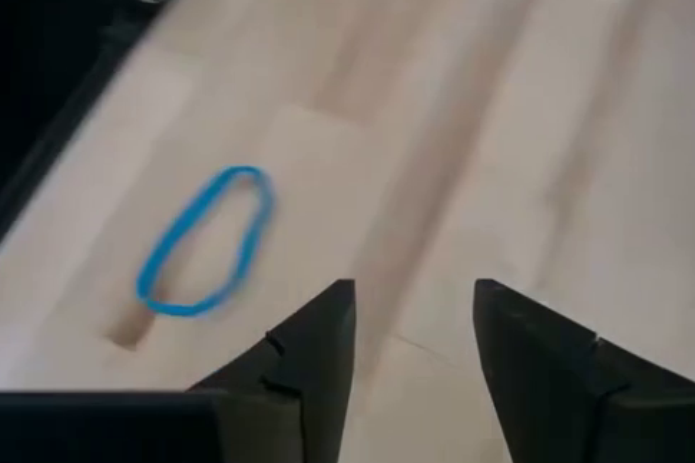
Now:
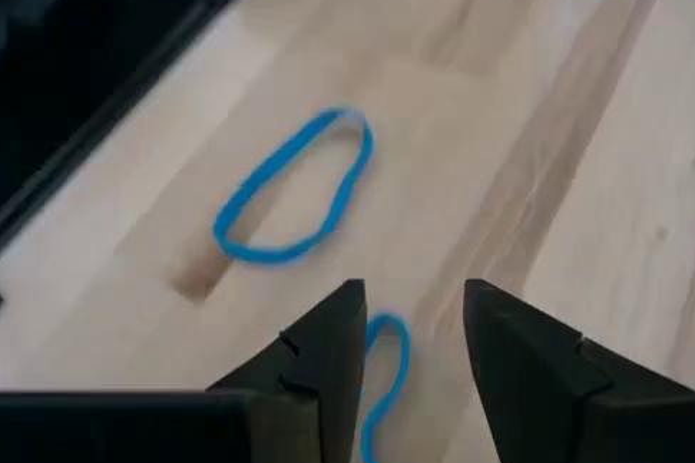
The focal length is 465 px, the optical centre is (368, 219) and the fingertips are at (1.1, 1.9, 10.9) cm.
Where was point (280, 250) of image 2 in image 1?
[197, 300]
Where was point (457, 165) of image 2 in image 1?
[344, 213]
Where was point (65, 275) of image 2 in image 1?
[12, 332]
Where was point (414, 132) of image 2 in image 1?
[307, 183]
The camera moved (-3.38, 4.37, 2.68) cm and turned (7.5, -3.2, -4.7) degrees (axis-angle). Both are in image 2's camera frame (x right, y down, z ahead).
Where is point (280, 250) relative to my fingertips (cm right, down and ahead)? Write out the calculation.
Match in image 1: (197, 300)
Lens distortion: small
With the camera's turn undone = (197, 300) rotated by (-7.5, 3.2, 4.7) degrees = (213, 349)
Shift in y = 349 − 250 = 99 px
Pixels from centre = 349 − 219 = 130 px
Depth = (focal length × move down − pixels from centre × move ahead) ÷ shift = (465 × 4.37 − 130 × 2.68) ÷ 99 = (2032.05 − 348.4) ÷ 99 = 1683.65 ÷ 99 = 17.0 cm
Right of the camera = (x − centre x) × depth ÷ focal length = (280 − 368) × 17.0 ÷ 465 = -3.2 cm
Down from the camera = (y − centre y) × depth ÷ focal length = (250 − 219) × 17.0 ÷ 465 = 1.1 cm
Offset = (right, down, depth) − fingertips = (-3.2, 1.1, 17.0) − (1.1, 1.9, 10.9) = (-4.3, -0.8, 6.1) cm
Would closing now pinch that exact spot? no
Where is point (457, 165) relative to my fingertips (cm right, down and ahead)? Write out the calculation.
Match in image 1: (344, 213)
Lens distortion: small
With the camera's turn undone = (344, 213) rotated by (-7.5, 3.2, 4.7) degrees = (368, 273)
Shift in y = 273 − 165 = 108 px
Pixels from centre = 273 − 219 = 54 px
Depth = (focal length × move down − pixels from centre × move ahead) ÷ shift = (465 × 4.37 − 54 × 2.68) ÷ 108 = (2032.05 − 144.72) ÷ 108 = 1887.33 ÷ 108 = 17.5 cm
Right of the camera = (x − centre x) × depth ÷ focal length = (457 − 368) × 17.5 ÷ 465 = 3.3 cm
Down from the camera = (y − centre y) × depth ÷ focal length = (165 − 219) × 17.5 ÷ 465 = -2.0 cm
Offset = (right, down, depth) − fingertips = (3.3, -2.0, 17.5) − (1.1, 1.9, 10.9) = (2.2, -3.9, 6.6) cm
Would closing now pinch that exact spot? no
